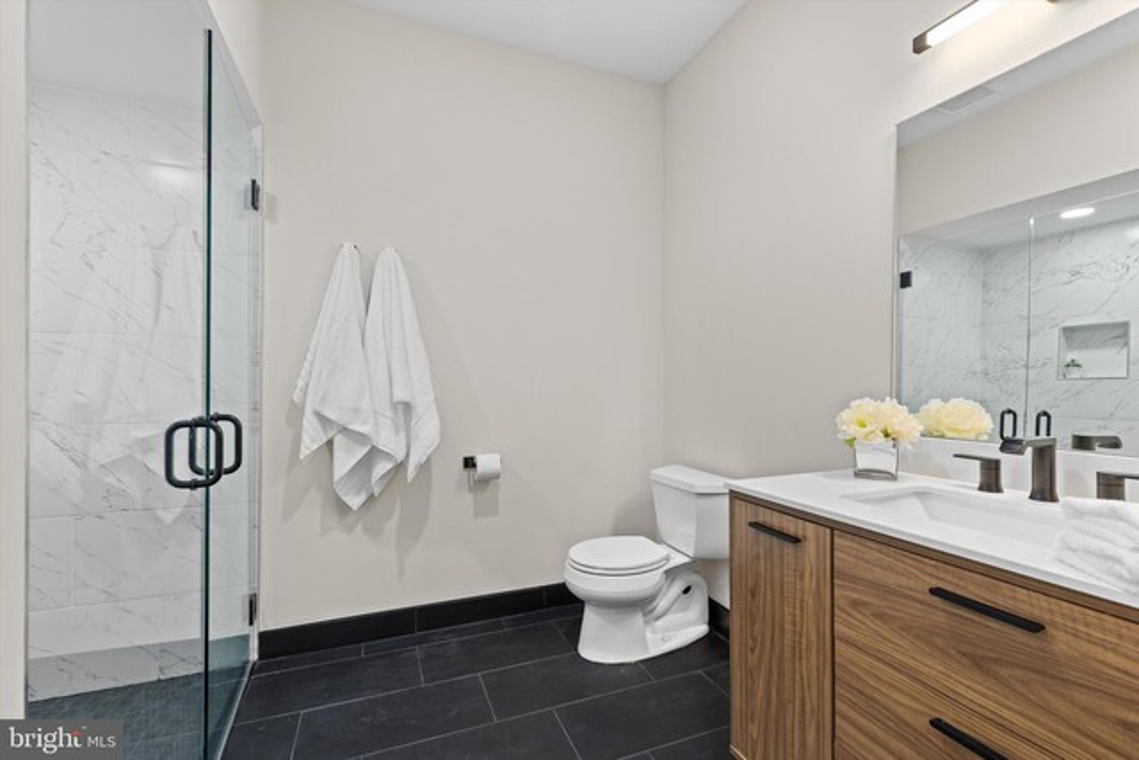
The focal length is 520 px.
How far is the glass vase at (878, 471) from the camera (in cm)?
152.9
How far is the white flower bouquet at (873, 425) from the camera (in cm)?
146.6
